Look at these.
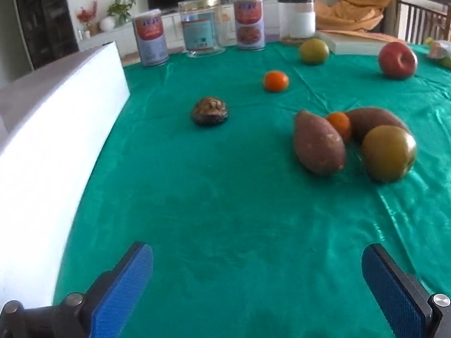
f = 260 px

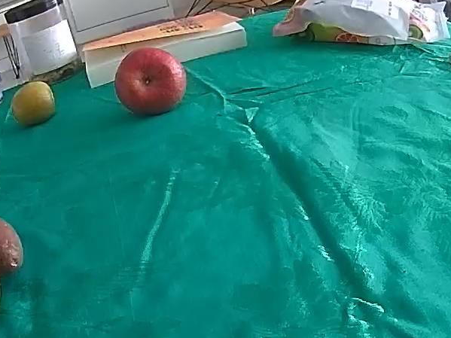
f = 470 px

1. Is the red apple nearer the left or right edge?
Left.
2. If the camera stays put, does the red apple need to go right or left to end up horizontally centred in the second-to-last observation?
Left.
